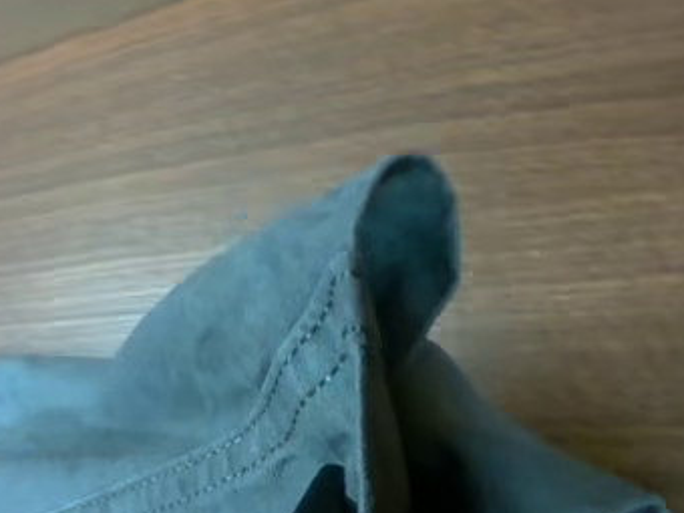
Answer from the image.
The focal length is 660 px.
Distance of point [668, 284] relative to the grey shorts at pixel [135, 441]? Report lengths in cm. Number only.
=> 20.3
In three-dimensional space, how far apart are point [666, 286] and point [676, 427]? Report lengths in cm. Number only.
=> 4.0
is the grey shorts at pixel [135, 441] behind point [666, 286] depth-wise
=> Yes
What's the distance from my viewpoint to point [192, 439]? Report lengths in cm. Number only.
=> 24.8
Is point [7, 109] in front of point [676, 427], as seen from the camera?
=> No
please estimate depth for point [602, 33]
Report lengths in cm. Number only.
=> 21.9
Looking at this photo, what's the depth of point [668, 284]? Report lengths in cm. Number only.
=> 18.5
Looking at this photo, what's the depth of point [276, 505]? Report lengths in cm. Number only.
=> 22.3
